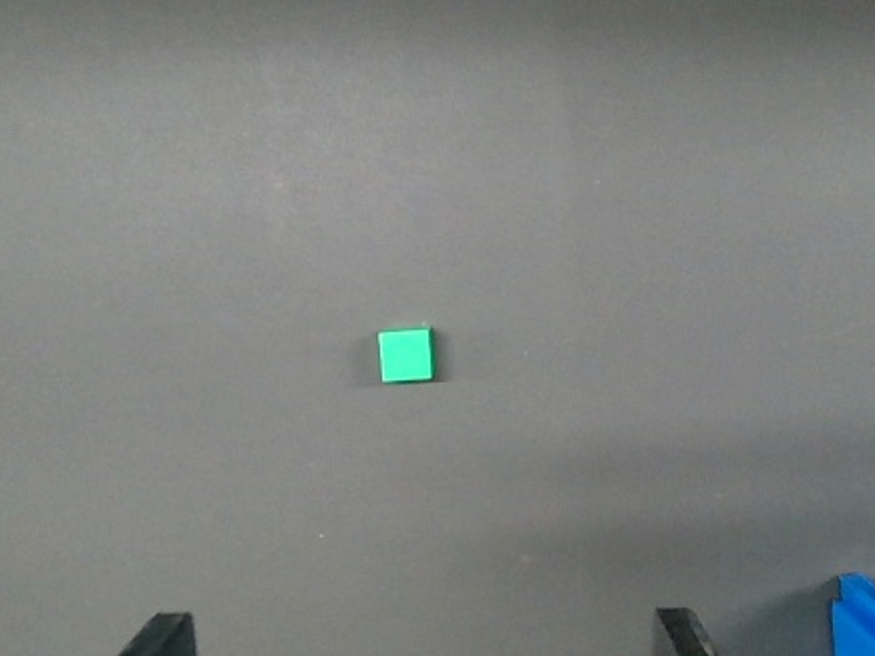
What's the distance from my viewpoint to the green cube @ (405, 349)? Tell me briefly. Answer: The camera depth at the green cube @ (405, 349) is 23in.
Does the width of the green cube @ (405, 349) exceed 0.7in? Answer: yes
